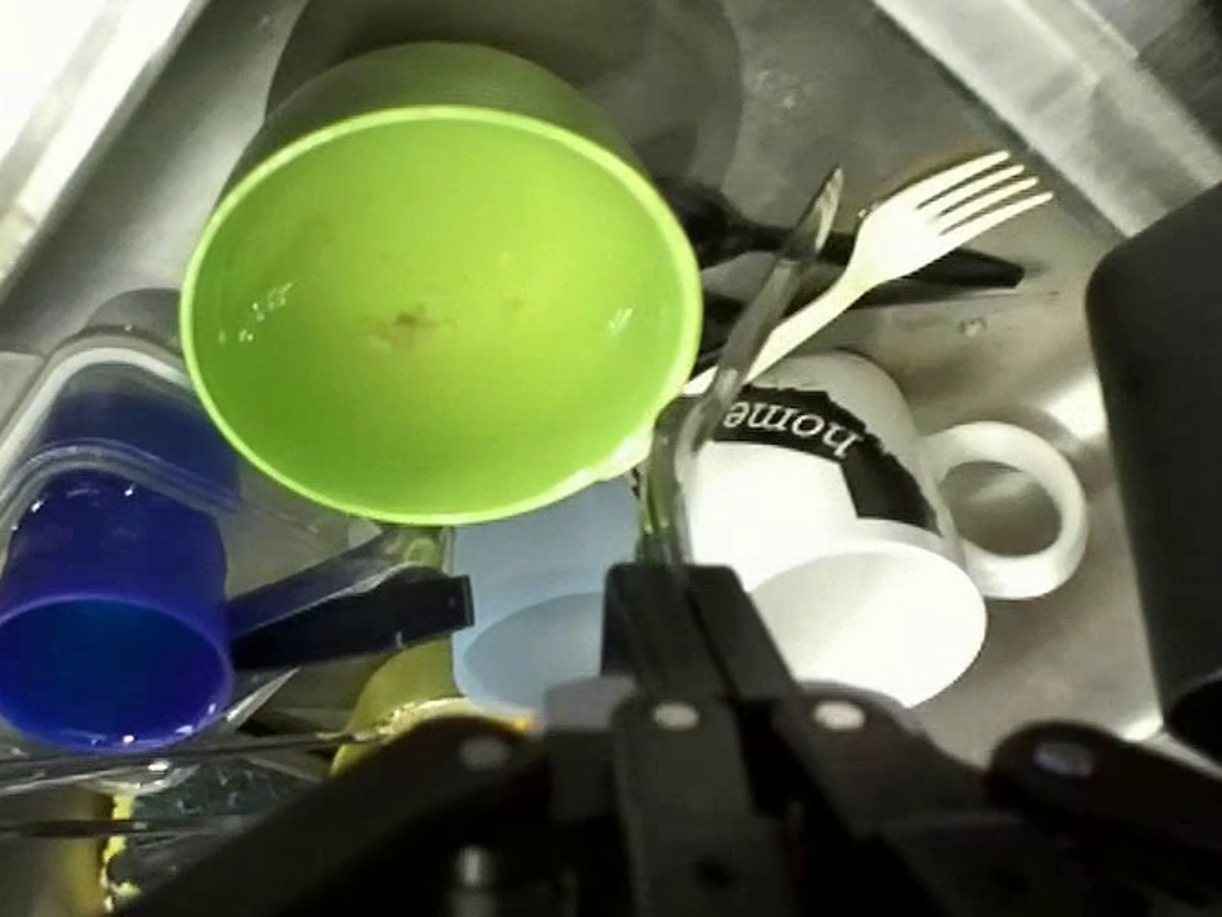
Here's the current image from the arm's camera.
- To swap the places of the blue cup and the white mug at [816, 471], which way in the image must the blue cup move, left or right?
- Right.
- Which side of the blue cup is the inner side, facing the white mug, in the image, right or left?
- Right.
